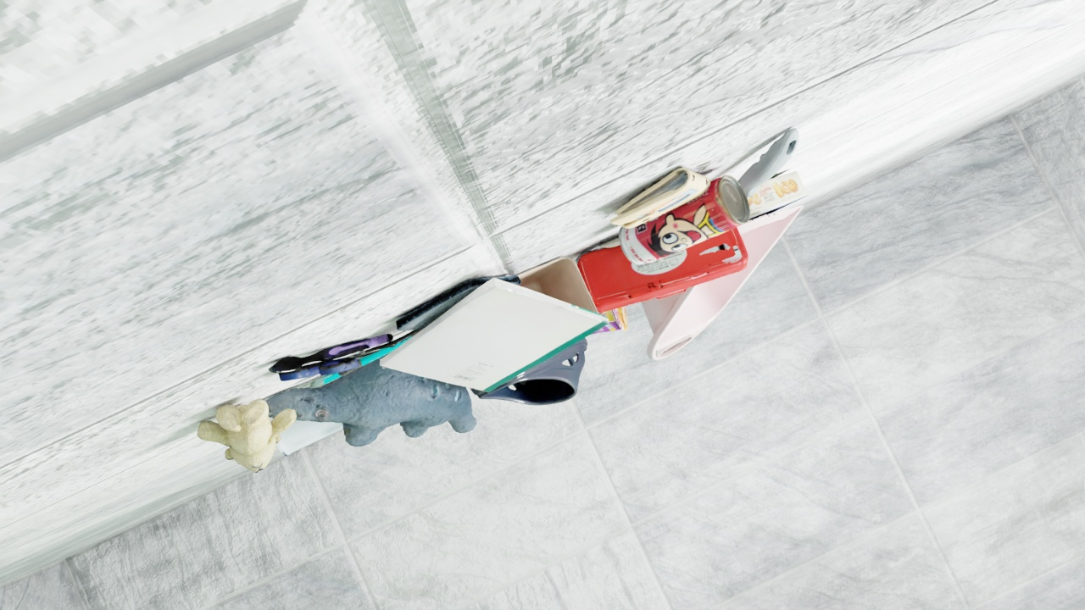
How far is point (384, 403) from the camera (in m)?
0.98
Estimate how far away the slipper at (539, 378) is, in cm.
108.2
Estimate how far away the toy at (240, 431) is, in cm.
85.5
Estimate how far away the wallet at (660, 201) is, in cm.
72.7
